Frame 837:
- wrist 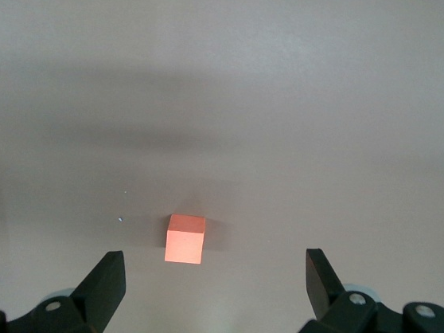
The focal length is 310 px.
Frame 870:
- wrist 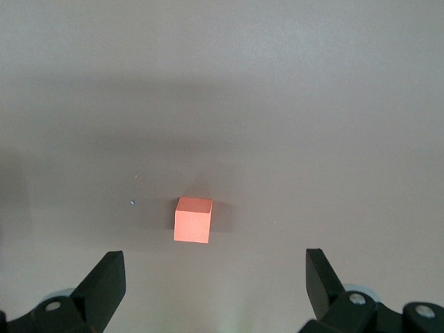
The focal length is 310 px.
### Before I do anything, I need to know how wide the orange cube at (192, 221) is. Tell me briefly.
The orange cube at (192, 221): about 2.5 inches.

